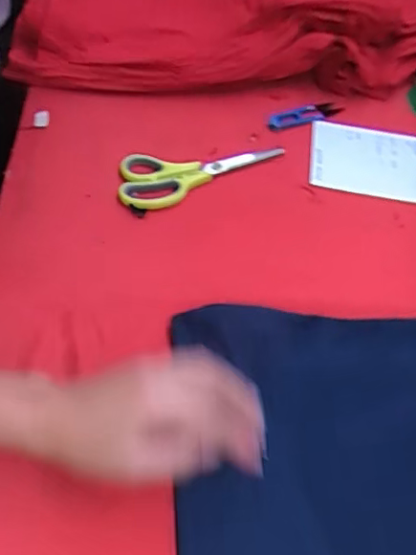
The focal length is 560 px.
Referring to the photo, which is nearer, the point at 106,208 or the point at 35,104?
the point at 106,208

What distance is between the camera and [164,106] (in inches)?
25.76

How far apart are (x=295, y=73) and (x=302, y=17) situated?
0.059 meters

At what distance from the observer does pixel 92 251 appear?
51.1cm

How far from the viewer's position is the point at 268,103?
2.202 feet

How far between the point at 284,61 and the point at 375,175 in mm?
174

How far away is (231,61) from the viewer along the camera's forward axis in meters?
0.666

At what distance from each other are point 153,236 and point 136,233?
0.056 feet

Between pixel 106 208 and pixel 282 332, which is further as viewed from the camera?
pixel 106 208

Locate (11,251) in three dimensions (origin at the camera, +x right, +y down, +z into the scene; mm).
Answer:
(-182, -24, 511)

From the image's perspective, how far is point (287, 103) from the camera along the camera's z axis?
67.7 cm

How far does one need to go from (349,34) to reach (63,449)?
0.570 metres

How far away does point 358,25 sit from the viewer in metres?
0.666

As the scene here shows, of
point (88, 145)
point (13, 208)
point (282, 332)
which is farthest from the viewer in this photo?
point (88, 145)

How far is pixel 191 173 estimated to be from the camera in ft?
1.897

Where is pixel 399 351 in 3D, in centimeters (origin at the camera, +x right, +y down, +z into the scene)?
(15.8, 6.2, 46.4)

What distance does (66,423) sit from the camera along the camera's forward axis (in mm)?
328

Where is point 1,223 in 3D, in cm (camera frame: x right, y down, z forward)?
(-19.6, -5.1, 52.5)

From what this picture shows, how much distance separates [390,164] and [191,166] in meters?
0.224

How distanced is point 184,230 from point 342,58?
30.7cm

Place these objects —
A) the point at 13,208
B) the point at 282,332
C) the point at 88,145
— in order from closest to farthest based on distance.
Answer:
1. the point at 282,332
2. the point at 13,208
3. the point at 88,145

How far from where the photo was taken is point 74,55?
64.1 cm
